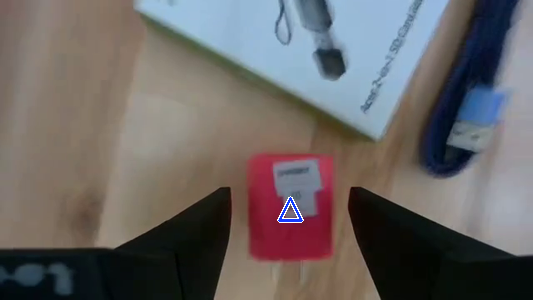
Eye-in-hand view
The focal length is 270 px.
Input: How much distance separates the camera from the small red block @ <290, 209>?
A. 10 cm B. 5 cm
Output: A
